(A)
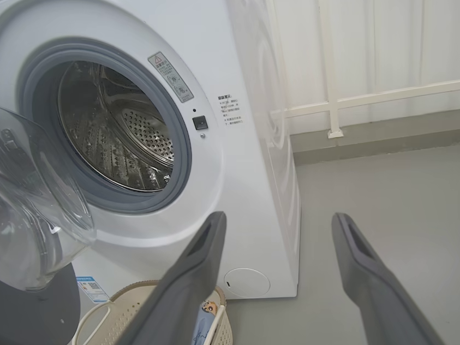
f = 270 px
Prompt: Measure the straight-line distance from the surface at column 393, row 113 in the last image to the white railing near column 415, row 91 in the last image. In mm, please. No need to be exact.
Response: 178

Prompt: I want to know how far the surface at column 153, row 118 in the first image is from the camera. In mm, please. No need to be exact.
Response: 910

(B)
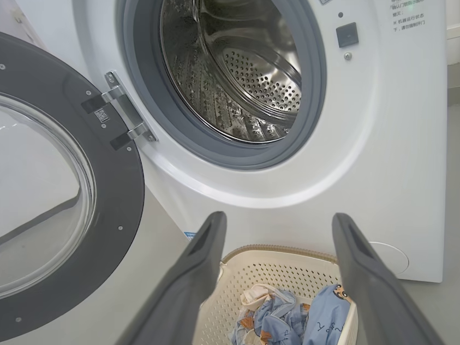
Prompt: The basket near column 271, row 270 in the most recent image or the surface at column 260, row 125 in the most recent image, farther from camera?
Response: surface at column 260, row 125 in the most recent image

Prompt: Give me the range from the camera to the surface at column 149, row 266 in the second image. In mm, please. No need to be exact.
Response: 916

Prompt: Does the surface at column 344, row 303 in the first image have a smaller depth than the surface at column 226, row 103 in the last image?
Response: yep

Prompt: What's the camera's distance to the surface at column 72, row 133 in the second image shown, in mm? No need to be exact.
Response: 487

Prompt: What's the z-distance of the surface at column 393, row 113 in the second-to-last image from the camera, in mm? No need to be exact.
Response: 1341

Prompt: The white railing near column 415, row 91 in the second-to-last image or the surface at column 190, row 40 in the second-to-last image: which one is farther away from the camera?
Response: white railing near column 415, row 91 in the second-to-last image

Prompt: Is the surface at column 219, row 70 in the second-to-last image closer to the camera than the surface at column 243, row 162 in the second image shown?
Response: yep

